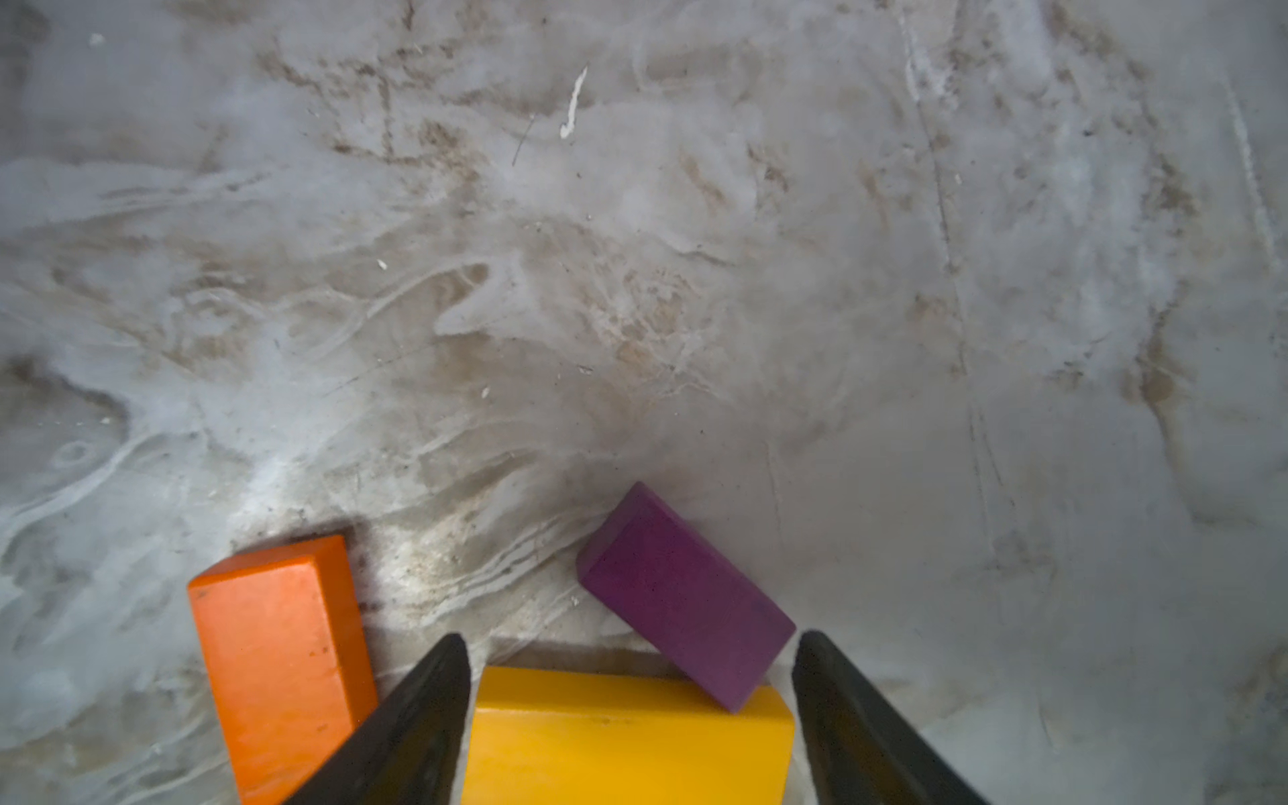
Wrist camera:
Measured in 3D, the distance from the purple block at (651,568) to the yellow block at (574,739) is 1.8 inches.
The length of the purple block at (651,568) is about 2.4 inches.
A grasp on the purple block at (651,568) requires a jaw opening of about 1.1 inches.
